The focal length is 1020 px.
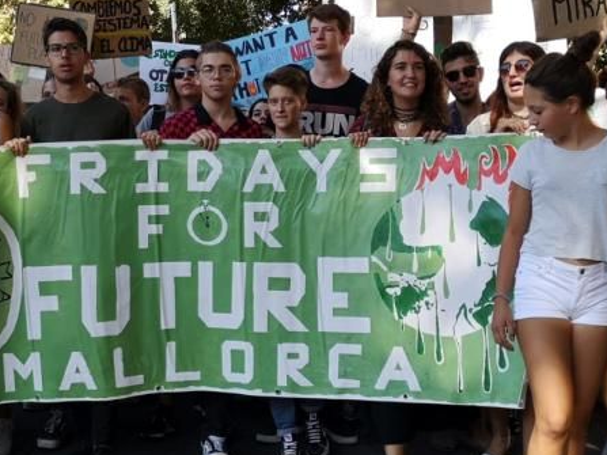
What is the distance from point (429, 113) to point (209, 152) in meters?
1.03

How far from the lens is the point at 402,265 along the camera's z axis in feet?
15.0

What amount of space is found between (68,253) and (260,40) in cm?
509

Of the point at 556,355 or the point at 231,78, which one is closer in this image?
the point at 556,355

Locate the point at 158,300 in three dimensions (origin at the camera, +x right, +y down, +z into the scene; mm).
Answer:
(-669, 337, 4702)

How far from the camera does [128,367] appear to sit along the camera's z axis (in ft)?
15.3

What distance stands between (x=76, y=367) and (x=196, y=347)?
55 cm

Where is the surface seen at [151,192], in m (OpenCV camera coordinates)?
(-0.70, -0.16, 4.69)

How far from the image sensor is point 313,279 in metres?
4.65

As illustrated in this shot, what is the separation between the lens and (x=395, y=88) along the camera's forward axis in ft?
15.4

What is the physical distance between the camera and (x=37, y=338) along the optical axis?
15.1ft

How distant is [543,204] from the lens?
11.8 feet

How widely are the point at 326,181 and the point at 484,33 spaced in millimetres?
6021

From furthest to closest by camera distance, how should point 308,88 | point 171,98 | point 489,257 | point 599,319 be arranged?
point 171,98 → point 308,88 → point 489,257 → point 599,319

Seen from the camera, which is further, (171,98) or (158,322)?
(171,98)

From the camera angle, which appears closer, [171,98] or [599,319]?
[599,319]

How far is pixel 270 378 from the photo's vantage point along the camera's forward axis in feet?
15.3

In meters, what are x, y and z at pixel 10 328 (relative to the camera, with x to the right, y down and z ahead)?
(-1.33, 0.46, 4.62)

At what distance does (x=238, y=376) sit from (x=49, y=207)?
3.79ft

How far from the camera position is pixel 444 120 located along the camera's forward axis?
476 cm

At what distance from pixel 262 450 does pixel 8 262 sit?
4.98ft

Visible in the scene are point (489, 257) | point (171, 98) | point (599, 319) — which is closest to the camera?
point (599, 319)

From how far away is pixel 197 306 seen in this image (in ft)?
15.4
